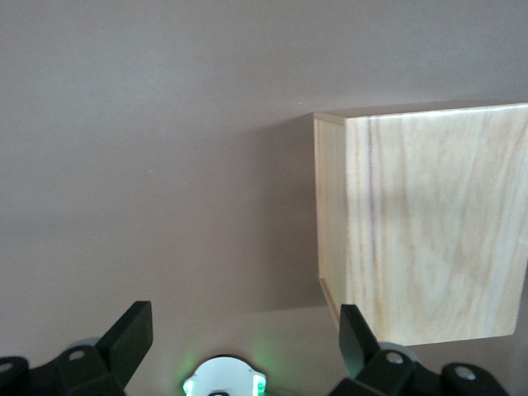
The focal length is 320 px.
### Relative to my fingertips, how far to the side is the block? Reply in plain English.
0.208 m right to line up with the block.

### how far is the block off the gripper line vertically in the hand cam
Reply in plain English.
About 0.062 m up.

